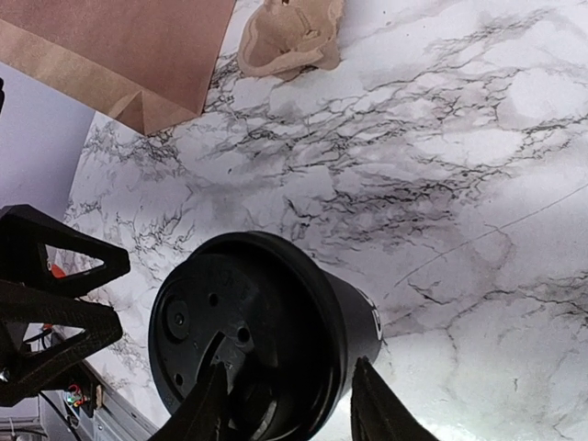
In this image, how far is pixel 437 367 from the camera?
161 millimetres

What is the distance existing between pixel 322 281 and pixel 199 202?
0.749ft

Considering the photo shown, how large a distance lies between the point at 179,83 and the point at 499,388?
387mm

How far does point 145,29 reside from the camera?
0.272 metres

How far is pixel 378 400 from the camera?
69 millimetres

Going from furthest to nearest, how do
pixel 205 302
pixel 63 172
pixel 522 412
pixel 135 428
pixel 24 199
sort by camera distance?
pixel 63 172 → pixel 24 199 → pixel 135 428 → pixel 522 412 → pixel 205 302

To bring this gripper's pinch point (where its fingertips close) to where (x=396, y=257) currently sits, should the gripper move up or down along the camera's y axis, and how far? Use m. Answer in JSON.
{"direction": "up", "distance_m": 0.027}

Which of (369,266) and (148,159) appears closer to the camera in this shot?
(369,266)

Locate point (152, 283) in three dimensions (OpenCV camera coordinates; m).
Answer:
(-0.143, 0.070, 0.314)

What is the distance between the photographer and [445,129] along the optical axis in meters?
0.194

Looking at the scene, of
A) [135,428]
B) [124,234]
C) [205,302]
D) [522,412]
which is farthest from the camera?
[124,234]

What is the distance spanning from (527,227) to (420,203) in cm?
7.2

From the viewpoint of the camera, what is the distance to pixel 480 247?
16.6 centimetres

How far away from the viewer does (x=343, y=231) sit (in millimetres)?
217

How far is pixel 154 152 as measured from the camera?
0.373m

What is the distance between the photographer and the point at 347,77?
0.807 feet

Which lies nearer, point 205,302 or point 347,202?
point 205,302

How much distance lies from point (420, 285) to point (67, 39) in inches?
13.80

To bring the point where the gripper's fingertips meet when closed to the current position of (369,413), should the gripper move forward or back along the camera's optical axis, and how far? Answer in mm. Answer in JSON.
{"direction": "back", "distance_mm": 22}

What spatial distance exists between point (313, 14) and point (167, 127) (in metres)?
0.221

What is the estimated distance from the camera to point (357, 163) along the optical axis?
0.731 feet

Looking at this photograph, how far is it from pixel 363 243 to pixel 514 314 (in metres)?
0.109

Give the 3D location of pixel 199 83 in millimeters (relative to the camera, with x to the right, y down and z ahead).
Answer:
(-100, -155, 334)

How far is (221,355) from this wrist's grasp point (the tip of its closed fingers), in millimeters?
23

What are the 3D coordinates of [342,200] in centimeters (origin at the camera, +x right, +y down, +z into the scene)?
(3.9, -1.2, 22.3)

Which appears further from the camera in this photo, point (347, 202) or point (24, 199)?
point (24, 199)

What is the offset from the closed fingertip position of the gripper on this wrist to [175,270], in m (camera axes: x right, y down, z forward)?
(-0.043, -0.032, 0.021)
